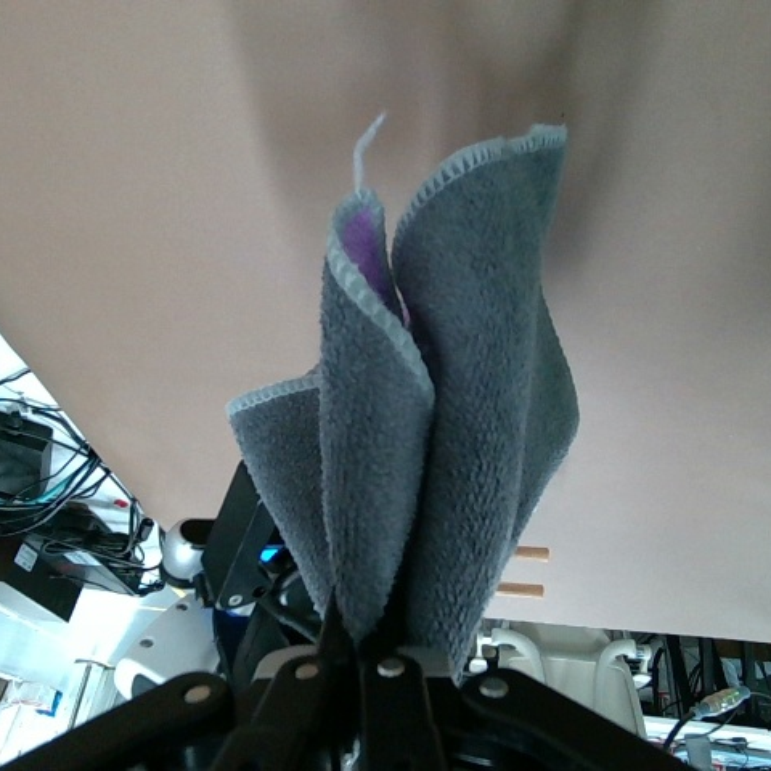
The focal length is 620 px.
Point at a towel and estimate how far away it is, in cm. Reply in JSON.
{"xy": [405, 458], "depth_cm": 14.7}
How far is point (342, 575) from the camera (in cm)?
14.5
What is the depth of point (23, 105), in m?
0.405
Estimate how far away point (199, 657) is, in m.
0.360
